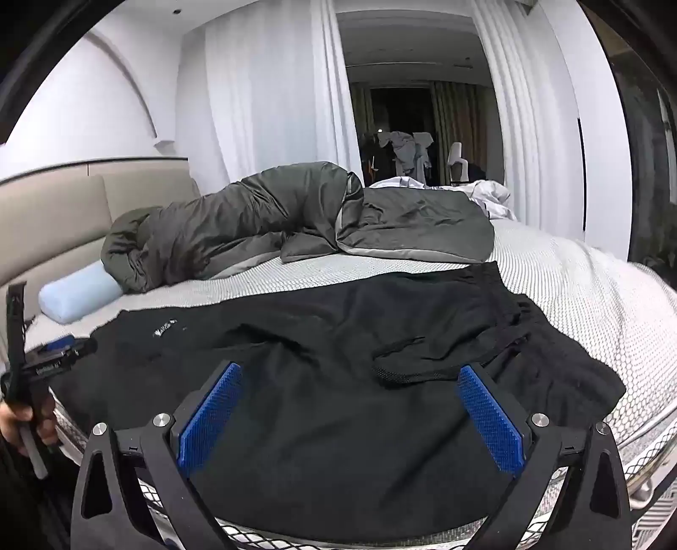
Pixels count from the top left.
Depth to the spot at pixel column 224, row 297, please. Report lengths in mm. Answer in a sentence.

In this image, the depth of the spot at pixel column 224, row 297 is roughly 623 millimetres.

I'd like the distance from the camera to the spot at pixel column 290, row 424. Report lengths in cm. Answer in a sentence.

In this image, the depth of the spot at pixel column 290, row 424 is roughly 20.6 centimetres.

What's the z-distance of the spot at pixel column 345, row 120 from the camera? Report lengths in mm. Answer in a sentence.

From the lens, the spot at pixel column 345, row 120 is about 1920 millimetres away.

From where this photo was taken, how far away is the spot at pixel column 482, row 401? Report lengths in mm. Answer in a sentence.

The camera is separated from the spot at pixel column 482, row 401 by 84 millimetres.

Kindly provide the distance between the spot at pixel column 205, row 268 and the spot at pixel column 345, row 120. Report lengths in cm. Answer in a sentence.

A straight line from the spot at pixel column 205, row 268 to the spot at pixel column 345, row 120 would be 183.4 centimetres long.

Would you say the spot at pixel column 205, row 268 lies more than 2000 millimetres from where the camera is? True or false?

false

